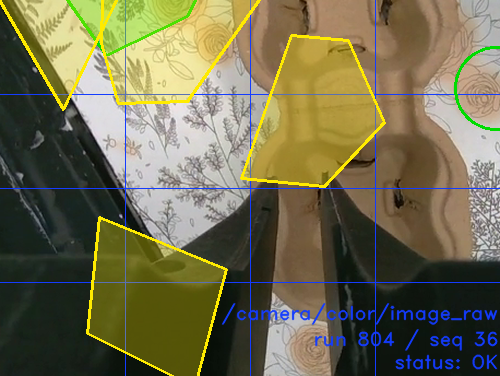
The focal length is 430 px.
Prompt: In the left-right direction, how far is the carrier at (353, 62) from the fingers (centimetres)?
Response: right by 2.6

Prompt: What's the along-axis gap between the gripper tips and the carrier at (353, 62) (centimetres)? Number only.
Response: 7.9

